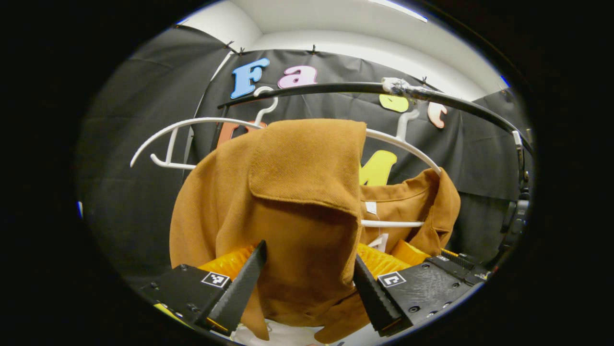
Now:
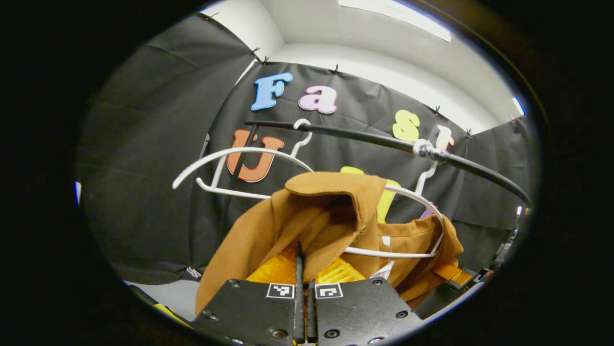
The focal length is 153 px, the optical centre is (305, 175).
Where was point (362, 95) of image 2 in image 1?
[343, 70]
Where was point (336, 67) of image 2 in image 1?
[312, 47]
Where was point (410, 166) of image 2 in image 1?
hidden
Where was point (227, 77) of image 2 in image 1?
[204, 72]
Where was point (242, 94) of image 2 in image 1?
[221, 86]
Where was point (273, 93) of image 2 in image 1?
[251, 79]
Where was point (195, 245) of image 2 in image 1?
hidden
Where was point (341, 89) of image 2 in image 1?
[321, 66]
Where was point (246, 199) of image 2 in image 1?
hidden
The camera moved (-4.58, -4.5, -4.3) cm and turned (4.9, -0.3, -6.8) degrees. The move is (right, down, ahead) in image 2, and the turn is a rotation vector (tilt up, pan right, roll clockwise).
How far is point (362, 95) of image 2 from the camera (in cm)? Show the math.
Match in image 1: (343, 70)
Lens distortion: too large to triangulate
Estimated depth ≈ 74.4 cm
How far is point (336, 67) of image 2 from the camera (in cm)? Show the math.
Match in image 1: (312, 47)
Lens distortion: too large to triangulate
Estimated depth ≈ 79.3 cm
